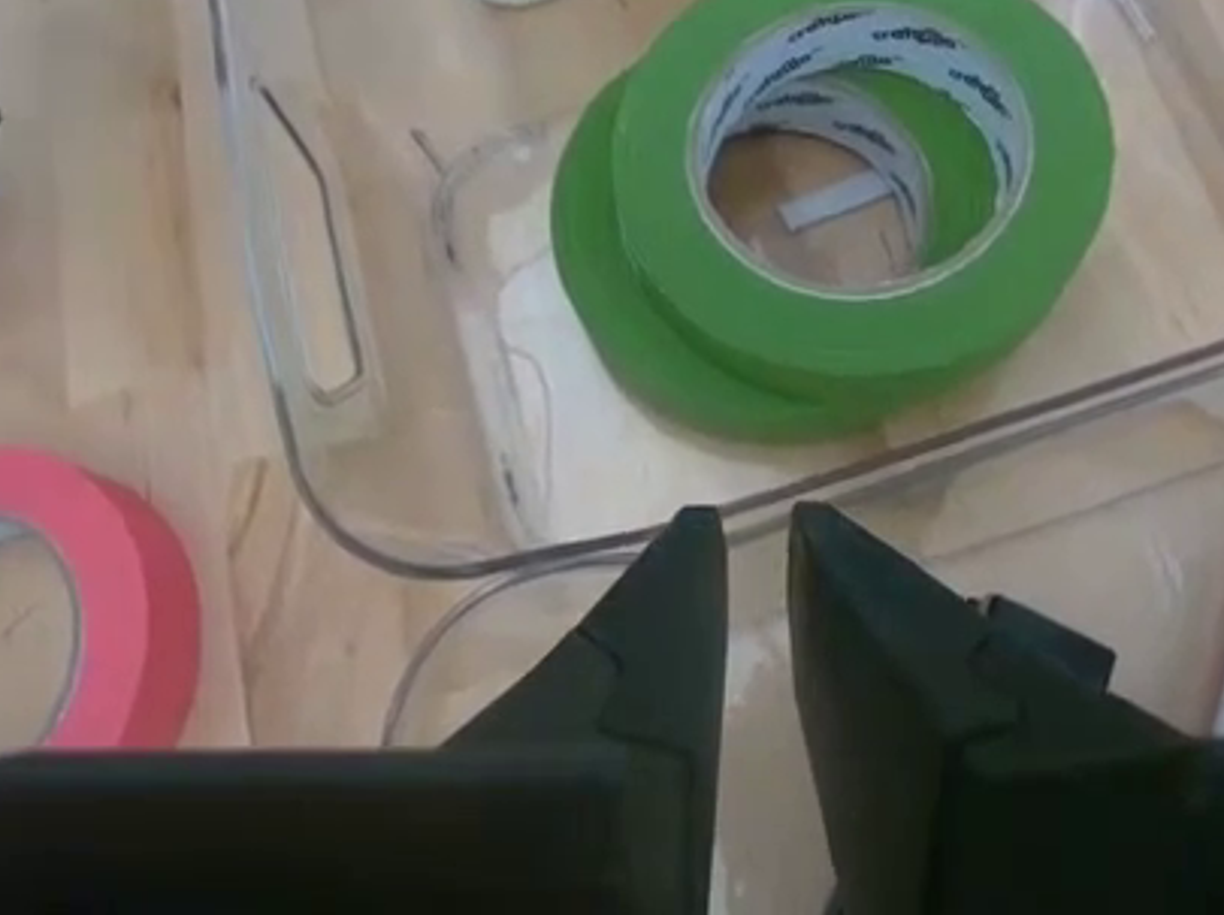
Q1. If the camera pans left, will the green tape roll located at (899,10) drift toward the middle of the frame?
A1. no

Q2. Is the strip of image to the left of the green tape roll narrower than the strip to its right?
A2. no

